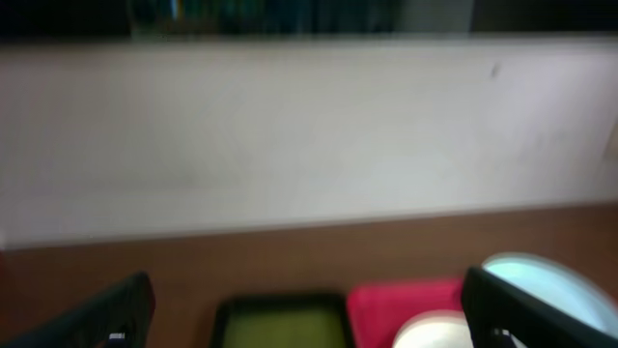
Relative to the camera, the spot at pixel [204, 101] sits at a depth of 59.0 cm.
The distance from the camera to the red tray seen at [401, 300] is 49.8 cm.
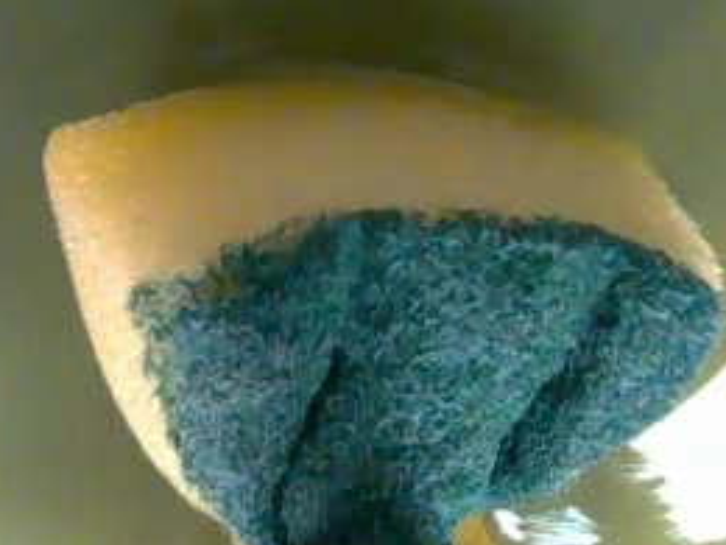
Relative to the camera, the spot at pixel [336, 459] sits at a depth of 7.3 cm.
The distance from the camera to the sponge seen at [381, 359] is 7.0 cm.
